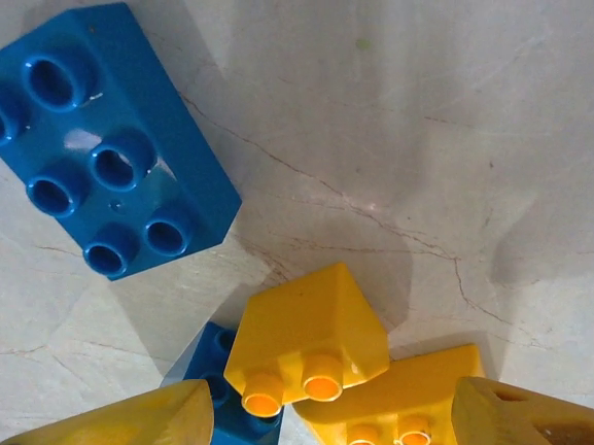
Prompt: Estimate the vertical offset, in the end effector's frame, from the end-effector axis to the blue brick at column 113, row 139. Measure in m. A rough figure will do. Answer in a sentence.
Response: For the arm to point straight at the blue brick at column 113, row 139, its up/down shift in the gripper's own frame is 0.06 meters up.

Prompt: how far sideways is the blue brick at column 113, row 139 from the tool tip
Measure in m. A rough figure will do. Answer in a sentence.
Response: For the fingers to line up with the blue brick at column 113, row 139, the hand should shift 0.04 meters to the left.

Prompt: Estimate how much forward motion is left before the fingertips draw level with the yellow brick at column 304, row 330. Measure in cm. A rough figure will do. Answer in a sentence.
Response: The axial distance from the jaws to the yellow brick at column 304, row 330 is 1 centimeter.

